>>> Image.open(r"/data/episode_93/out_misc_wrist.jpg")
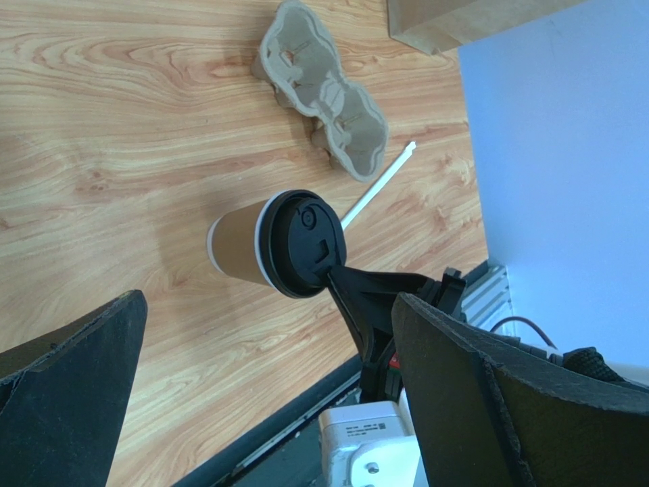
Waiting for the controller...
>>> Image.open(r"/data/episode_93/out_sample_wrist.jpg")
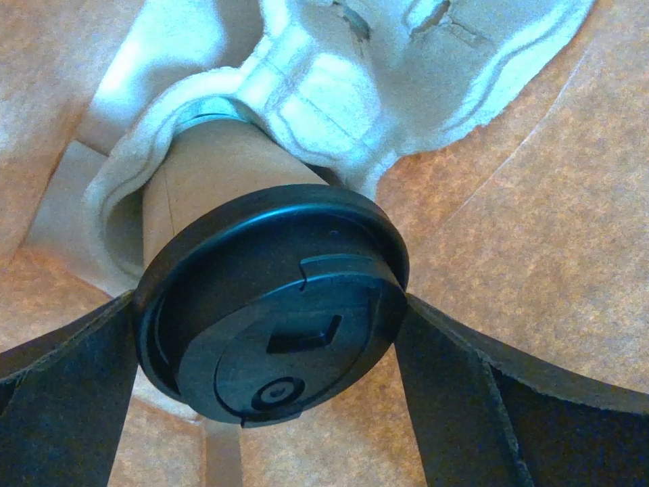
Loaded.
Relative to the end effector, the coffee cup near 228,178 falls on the left.
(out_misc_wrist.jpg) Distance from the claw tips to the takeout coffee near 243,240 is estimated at 22 centimetres.
